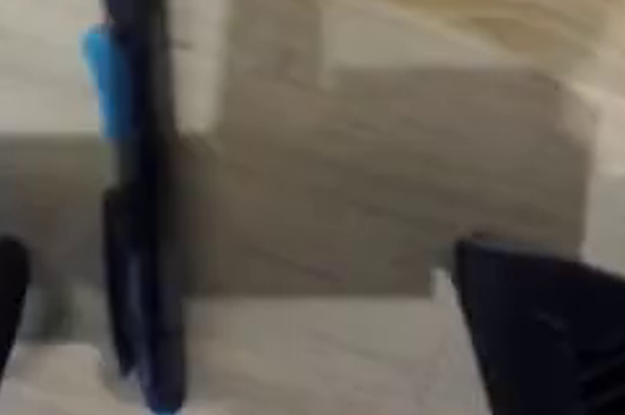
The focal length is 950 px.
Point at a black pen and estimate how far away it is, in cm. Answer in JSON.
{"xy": [133, 79], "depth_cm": 18.3}
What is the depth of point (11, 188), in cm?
20.2
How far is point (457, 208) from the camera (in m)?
0.202
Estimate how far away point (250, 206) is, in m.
0.203
